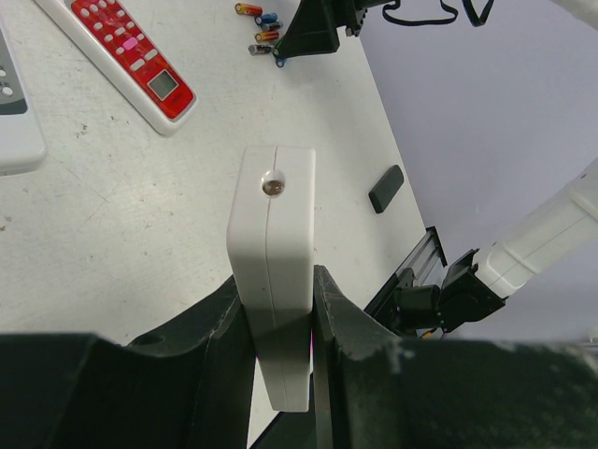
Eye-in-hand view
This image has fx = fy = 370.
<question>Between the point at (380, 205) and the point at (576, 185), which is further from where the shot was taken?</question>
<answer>the point at (380, 205)</answer>
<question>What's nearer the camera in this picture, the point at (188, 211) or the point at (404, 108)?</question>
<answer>the point at (188, 211)</answer>
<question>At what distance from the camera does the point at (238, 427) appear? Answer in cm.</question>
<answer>about 10.1 cm</answer>
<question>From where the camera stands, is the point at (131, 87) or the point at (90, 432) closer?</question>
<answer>the point at (90, 432)</answer>
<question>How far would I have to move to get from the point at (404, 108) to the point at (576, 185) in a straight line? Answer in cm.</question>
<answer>about 43.2 cm</answer>
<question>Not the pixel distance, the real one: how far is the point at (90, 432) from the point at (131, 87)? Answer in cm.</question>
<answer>about 27.8 cm</answer>
